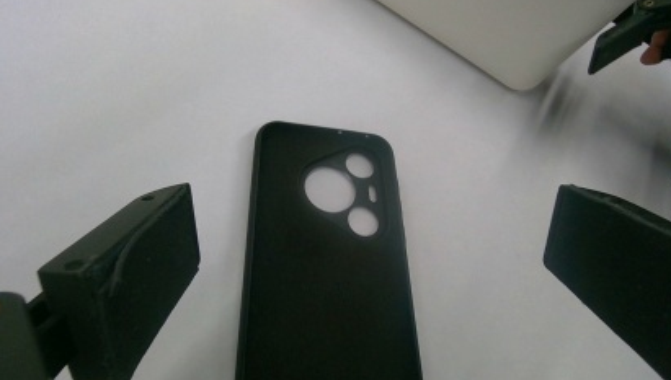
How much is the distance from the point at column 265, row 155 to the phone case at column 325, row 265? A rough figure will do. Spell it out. sixty-seven millimetres
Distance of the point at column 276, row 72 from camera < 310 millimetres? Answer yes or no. yes
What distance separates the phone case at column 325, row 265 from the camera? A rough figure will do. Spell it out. one hundred seventy-three millimetres
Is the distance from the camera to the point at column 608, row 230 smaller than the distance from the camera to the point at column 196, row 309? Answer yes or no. yes
